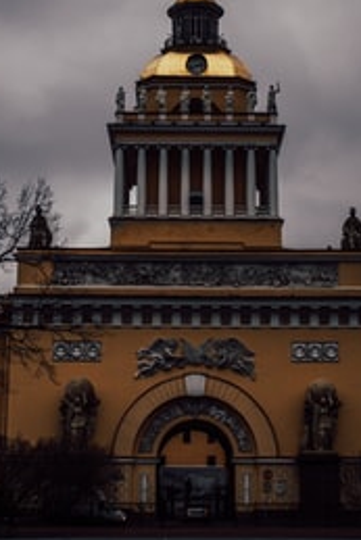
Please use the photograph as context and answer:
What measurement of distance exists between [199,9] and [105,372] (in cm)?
1914

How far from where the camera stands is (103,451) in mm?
42205

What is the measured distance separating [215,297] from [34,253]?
286 inches

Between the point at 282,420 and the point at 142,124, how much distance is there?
1400 cm

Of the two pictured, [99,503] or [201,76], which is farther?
[201,76]

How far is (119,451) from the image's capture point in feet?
145

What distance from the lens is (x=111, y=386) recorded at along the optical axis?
44.9 meters

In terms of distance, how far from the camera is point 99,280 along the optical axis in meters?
46.1

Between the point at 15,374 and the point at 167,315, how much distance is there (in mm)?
6136

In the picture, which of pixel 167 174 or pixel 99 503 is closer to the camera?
pixel 99 503

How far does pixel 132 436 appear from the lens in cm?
4441

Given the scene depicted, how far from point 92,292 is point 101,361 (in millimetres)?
2578

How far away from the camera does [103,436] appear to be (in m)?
44.3

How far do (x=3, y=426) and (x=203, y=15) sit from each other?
21494mm

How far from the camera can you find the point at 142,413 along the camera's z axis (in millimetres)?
44626

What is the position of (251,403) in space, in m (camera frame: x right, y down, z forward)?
(2.61, 4.90, 44.76)

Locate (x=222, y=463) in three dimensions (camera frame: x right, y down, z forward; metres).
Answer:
(1.68, 7.79, 49.17)

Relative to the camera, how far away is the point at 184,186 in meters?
49.9

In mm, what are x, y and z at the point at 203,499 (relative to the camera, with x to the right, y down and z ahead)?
(884, 8784, 46992)

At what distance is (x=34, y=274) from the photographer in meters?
46.5
